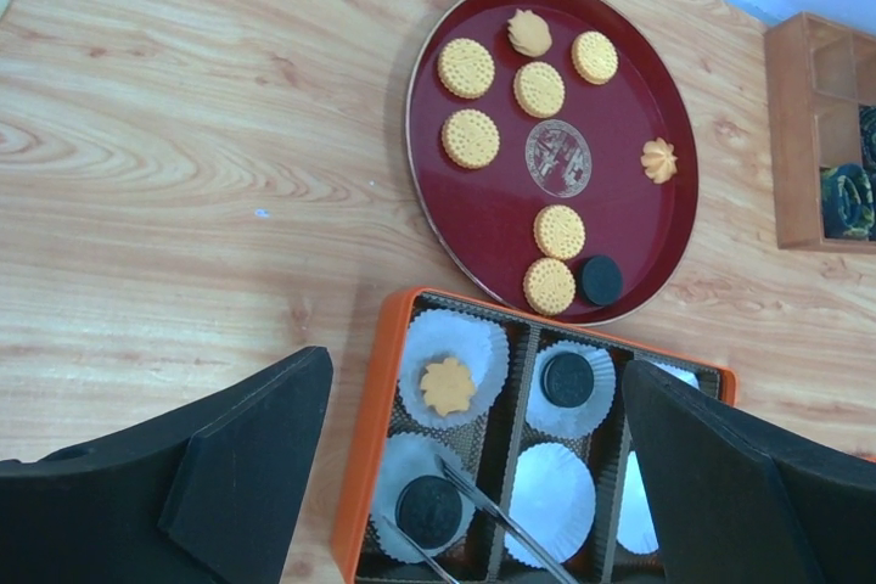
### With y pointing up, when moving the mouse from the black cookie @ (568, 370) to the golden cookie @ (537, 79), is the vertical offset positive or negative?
positive

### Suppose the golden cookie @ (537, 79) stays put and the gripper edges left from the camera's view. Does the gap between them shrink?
no

